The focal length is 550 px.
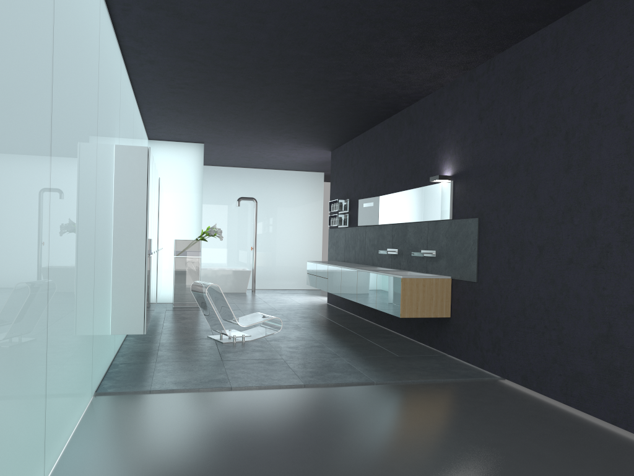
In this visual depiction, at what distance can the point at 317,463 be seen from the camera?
3.76 metres

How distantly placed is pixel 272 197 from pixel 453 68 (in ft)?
35.0

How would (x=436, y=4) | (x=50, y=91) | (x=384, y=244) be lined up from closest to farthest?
(x=50, y=91) < (x=436, y=4) < (x=384, y=244)

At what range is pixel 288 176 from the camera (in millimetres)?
17355

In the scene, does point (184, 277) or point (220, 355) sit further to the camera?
point (184, 277)

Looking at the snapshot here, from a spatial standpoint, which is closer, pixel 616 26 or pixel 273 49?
pixel 616 26

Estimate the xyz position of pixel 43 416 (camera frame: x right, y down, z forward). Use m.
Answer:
(-1.62, 0.99, 3.26)

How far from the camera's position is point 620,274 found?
4.65 metres

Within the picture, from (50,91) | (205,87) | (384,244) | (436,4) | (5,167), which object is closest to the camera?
(5,167)

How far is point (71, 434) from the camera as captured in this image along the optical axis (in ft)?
13.7

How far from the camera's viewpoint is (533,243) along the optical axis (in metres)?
5.79

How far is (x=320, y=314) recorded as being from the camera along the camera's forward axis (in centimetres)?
1153

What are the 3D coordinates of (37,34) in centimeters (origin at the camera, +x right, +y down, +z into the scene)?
(-149, -115, 292)

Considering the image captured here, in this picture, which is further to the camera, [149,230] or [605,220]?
[149,230]

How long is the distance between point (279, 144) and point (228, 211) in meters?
4.66

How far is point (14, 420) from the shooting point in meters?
2.67

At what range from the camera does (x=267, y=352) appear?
292 inches

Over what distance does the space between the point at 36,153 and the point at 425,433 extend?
136 inches

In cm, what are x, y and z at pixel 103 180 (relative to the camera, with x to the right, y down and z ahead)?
(-215, -70, 551)

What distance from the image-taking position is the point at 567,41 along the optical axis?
5349 millimetres

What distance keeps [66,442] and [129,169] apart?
3405mm

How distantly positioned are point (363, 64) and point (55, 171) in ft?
15.2

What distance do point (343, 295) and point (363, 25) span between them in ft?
17.0
